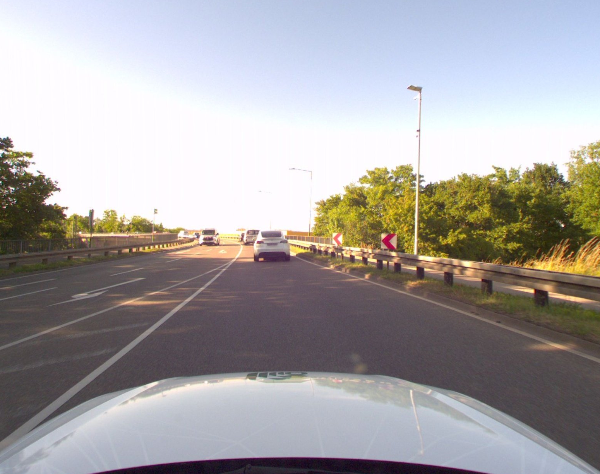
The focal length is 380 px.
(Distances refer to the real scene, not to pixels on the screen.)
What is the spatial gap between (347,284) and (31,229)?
59.4ft

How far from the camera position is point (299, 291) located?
9.73 meters

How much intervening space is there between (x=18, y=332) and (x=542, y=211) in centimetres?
4823

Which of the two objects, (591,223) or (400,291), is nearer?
(400,291)

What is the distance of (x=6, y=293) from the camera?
9.81 metres

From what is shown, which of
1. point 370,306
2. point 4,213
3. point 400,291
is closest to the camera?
point 370,306

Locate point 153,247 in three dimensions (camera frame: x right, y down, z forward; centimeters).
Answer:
(-1390, 101, 3434)

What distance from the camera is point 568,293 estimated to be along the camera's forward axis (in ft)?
19.4

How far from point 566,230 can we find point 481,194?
17.8 metres

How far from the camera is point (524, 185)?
139 ft

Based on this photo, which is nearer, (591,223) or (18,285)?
(18,285)

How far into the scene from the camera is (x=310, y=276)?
42.1 ft

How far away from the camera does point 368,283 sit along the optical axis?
1122 cm

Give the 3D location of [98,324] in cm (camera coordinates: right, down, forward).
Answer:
(-346, 148, 621)

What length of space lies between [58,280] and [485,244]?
28587 mm

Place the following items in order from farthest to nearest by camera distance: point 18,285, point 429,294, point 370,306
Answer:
1. point 18,285
2. point 429,294
3. point 370,306

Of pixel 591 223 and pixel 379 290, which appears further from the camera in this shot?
pixel 591 223

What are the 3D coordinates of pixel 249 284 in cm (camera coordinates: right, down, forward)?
(-152, 139, 1098)

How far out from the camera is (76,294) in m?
9.39

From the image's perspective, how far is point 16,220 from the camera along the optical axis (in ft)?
64.6

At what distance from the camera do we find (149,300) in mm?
8471

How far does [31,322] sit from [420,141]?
16.8 m

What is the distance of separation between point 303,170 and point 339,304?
3628 cm
